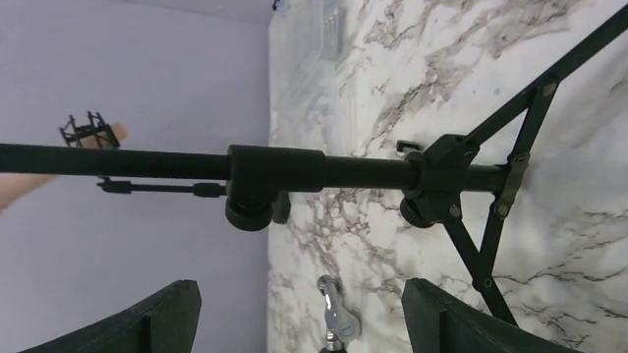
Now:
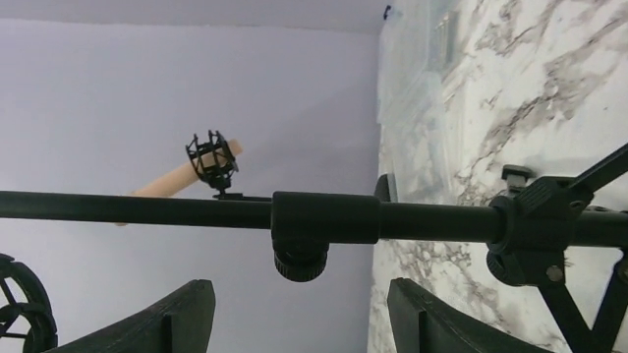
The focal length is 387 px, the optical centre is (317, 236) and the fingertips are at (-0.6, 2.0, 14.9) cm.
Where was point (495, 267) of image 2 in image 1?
[408, 213]
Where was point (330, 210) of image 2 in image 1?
[286, 163]
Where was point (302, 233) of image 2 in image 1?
[259, 182]
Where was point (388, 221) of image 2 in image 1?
[331, 172]
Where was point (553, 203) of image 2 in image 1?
[453, 154]
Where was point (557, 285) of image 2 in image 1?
[456, 221]
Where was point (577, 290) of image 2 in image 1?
[468, 224]
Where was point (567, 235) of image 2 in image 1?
[462, 181]
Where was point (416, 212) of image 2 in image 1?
[352, 165]
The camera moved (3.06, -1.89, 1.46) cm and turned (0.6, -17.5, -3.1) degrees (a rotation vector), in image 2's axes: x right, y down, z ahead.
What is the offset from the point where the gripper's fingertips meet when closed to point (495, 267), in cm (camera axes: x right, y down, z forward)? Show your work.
Match in image 1: (408, 213)
Lens distortion: small
With the camera's turn undone = (408, 213) rotated by (-0.6, 17.5, 3.1) degrees = (548, 223)
Parallax in x = 548 − 495 = 53 px
Pixels from centre = 548 − 317 = 231 px
Depth = (focal length × move right − pixels from centre × move ahead) / parallax = (387 × 3.06 − 231 × 1.46) / 53 = (1184.22 − 337.26) / 53 = 846.96 / 53 = 16.0 cm
Right of the camera = (x − centre x) × depth / focal length = (495 − 317) × 16.0 / 387 = 7.4 cm
Down from the camera = (y − centre y) × depth / focal length = (267 − 236) × 16.0 / 387 = 1.3 cm
From the fingertips = (right, down, depth) − fingertips = (7.4, 1.3, 16.0) − (-0.6, 2.0, 14.9) = (8.0, -0.7, 1.1) cm
Would closing now pinch that exact spot? no
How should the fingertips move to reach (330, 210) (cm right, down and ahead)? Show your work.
Match in image 1: (286, 163)
Lens distortion: small
With the camera's turn undone = (286, 163) rotated by (-0.6, 17.5, 3.1) degrees = (410, 167)
Parallax in x = 410 − 330 = 80 px
Pixels from centre = 410 − 317 = 93 px
Depth = (focal length × move right − pixels from centre × move ahead) / parallax = (387 × 3.06 − 93 × 1.46) / 80 = (1184.22 − 135.78) / 80 = 1048.44 / 80 = 13.1 cm
Right of the camera = (x − centre x) × depth / focal length = (330 − 317) × 13.1 / 387 = 0.4 cm
Down from the camera = (y − centre y) × depth / focal length = (210 − 236) × 13.1 / 387 = -0.9 cm
From the fingertips = (right, down, depth) − fingertips = (0.4, -0.9, 13.1) − (-0.6, 2.0, 14.9) = (1.0, -2.9, -1.8) cm
Would closing now pinch that exact spot? no
